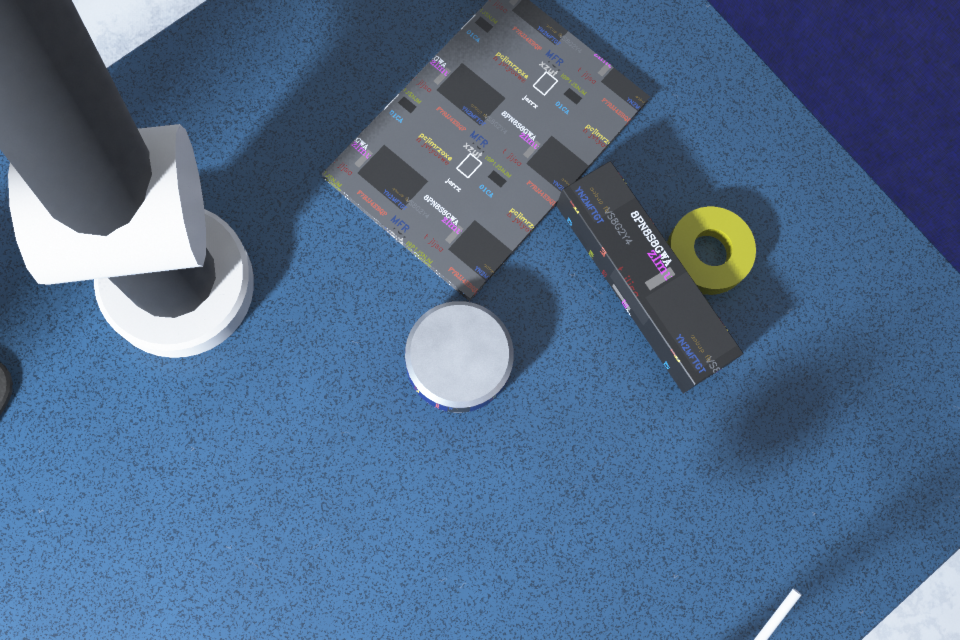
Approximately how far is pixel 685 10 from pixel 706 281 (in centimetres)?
25.4

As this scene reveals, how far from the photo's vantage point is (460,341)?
86.8cm

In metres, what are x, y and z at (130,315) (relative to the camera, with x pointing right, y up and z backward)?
(-0.270, 0.003, -0.860)

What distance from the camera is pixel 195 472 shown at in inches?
34.22

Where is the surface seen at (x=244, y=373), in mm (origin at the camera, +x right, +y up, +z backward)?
(-188, -43, -889)

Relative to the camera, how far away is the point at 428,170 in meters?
0.925

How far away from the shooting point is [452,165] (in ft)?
3.043

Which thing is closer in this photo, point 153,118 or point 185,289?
point 185,289

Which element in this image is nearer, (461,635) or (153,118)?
(461,635)

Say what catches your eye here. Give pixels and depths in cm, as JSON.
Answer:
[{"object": "box", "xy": [647, 277], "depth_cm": 88.0}]

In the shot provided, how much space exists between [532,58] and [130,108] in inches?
13.48

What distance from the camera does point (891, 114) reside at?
1.447m

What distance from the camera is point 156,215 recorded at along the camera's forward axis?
67.0 cm

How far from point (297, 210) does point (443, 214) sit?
121mm

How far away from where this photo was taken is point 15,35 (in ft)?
1.603

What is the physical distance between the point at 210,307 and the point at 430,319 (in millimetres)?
171

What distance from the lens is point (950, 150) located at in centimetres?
139.5

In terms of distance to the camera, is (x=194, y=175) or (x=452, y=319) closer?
(x=194, y=175)
